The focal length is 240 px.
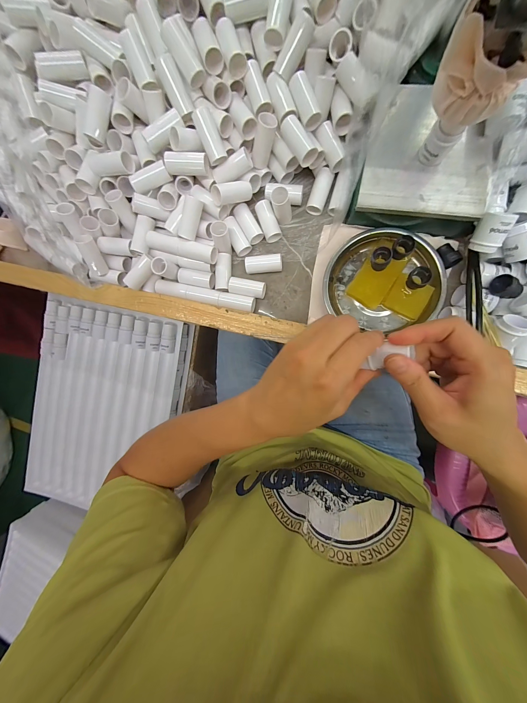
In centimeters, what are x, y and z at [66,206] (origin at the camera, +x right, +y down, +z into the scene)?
(-24.5, -18.0, 29.7)

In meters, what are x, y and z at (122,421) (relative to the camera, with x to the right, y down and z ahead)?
(-0.297, 0.146, 0.503)

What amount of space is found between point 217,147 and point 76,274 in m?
0.242

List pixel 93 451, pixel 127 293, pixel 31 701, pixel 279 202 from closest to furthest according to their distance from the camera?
pixel 31 701, pixel 279 202, pixel 127 293, pixel 93 451

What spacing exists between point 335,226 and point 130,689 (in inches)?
15.40

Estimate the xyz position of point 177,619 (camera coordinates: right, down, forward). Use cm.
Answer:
(-5.7, 17.9, 16.0)

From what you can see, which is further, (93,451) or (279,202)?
(93,451)

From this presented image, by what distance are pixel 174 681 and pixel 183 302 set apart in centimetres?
31.4

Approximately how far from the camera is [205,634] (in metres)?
0.154

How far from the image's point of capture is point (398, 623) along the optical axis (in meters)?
0.166

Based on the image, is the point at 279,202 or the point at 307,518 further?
the point at 279,202

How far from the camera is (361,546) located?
0.211 metres

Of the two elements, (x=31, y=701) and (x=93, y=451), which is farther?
(x=93, y=451)

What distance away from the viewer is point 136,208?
0.968ft

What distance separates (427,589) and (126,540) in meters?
0.244

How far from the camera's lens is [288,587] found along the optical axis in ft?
0.586

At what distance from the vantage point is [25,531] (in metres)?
0.634

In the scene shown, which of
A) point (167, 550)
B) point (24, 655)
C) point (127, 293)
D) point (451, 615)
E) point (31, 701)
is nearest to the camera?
point (31, 701)

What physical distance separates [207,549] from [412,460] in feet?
1.157

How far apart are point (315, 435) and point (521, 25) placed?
412 mm

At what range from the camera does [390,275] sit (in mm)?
281

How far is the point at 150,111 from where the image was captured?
267 millimetres

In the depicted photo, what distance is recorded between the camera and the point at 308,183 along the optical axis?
30.4 centimetres
